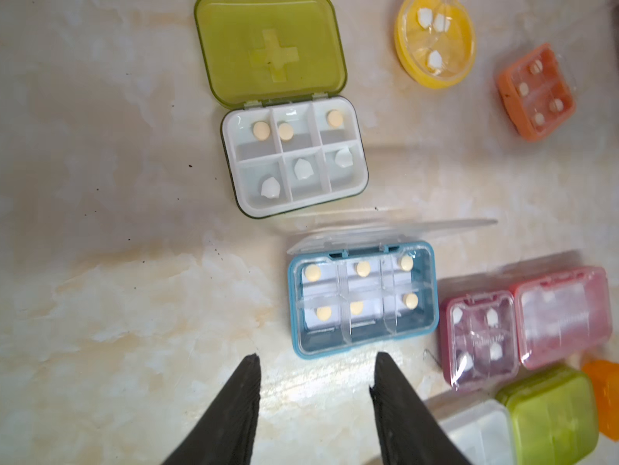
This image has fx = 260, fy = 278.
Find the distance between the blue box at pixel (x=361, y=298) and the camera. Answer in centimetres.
19.7 centimetres
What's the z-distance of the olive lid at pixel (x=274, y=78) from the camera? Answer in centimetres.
18.3 centimetres
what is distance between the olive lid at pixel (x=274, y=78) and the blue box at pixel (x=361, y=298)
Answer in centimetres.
16.3 centimetres
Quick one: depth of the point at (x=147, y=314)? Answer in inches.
6.5 inches
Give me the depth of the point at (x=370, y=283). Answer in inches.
7.9 inches
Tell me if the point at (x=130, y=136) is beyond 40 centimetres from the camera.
nope
